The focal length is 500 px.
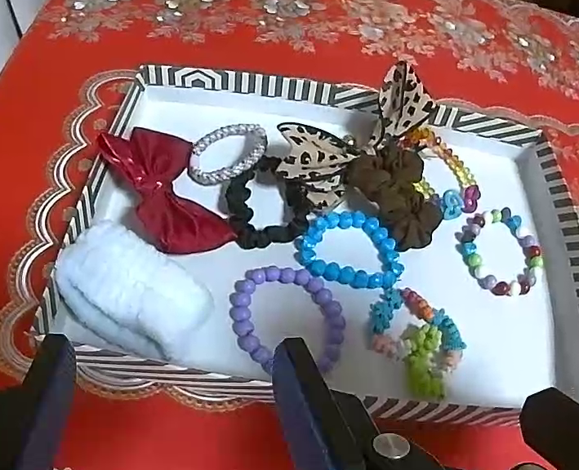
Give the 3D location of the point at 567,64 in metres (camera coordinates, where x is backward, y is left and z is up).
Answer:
(-0.526, -0.352, 0.200)

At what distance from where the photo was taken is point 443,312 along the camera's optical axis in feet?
0.97

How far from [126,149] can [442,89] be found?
297 mm

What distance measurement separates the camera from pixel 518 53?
0.52m

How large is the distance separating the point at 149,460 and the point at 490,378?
0.655ft

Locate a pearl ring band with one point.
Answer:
(229, 153)

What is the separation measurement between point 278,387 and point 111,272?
0.15 meters

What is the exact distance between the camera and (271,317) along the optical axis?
0.28 m

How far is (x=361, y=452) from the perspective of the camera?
3.24 inches

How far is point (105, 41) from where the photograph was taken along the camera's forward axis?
42.7cm

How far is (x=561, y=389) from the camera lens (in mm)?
279

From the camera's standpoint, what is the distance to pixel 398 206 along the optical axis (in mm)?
313

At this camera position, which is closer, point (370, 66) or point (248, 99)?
point (248, 99)

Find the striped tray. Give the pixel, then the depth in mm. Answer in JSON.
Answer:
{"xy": [578, 268], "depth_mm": 305}

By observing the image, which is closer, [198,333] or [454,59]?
[198,333]

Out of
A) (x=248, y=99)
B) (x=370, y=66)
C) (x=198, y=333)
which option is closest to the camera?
(x=198, y=333)

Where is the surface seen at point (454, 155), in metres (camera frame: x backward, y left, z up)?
(-0.382, -0.133, 0.061)

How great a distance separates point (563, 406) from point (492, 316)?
0.619 ft

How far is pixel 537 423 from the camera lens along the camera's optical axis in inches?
5.05
